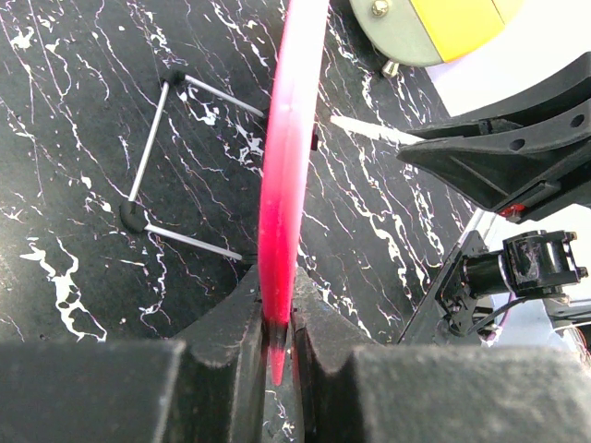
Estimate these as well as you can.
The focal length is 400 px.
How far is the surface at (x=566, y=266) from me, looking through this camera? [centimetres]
49 centimetres
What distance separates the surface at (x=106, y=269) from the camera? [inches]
11 inches
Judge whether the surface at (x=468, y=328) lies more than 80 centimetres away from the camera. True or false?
false
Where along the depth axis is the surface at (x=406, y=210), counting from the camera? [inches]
22 inches
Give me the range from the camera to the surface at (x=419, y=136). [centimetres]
29 centimetres
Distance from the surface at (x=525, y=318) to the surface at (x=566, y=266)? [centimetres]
28 centimetres
